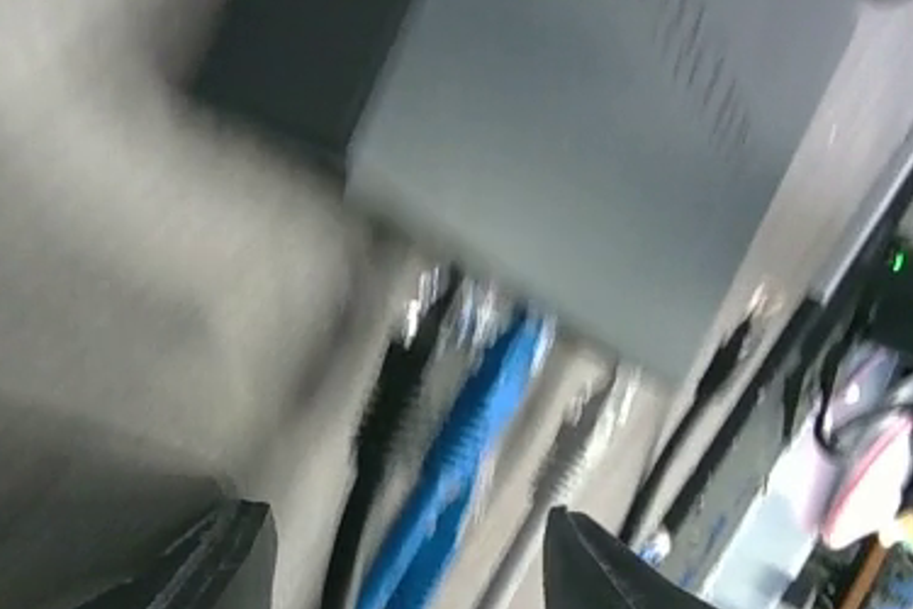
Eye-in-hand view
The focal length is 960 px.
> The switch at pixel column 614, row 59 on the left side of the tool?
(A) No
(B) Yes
(A) No
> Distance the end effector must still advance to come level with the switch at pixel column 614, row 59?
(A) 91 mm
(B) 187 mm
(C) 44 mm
(C) 44 mm
